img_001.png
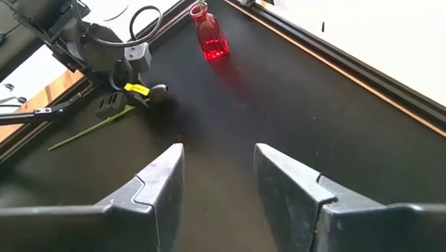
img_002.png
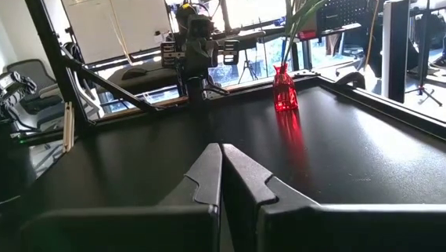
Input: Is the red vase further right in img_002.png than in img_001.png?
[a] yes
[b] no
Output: a
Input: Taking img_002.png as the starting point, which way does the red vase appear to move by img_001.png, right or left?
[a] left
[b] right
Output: a
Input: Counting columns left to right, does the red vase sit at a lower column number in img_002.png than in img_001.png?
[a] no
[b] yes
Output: a
